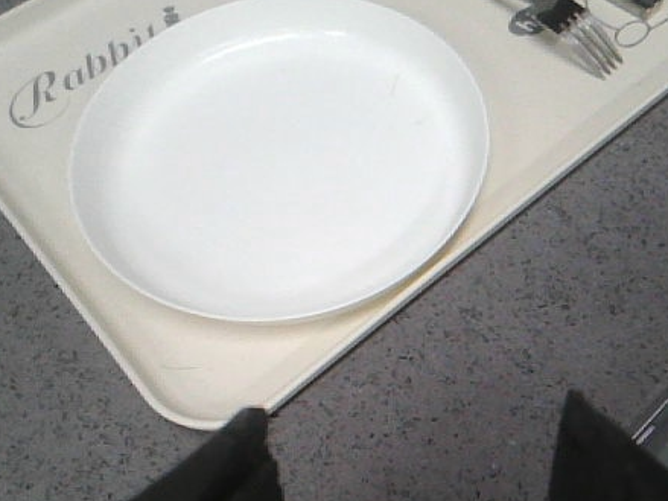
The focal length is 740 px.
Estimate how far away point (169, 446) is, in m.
0.285
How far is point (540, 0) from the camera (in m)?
0.392
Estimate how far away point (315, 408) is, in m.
0.291
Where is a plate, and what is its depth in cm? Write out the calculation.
Location: (277, 160)
Opposite edges: (70, 157), (487, 157)
Apparent size = 487 − 70 = 417 px
Actual size ≈ 18.4 cm
Depth = focal length × actual size / apparent size = 740 × 18.4 / 417 = 32.7 cm
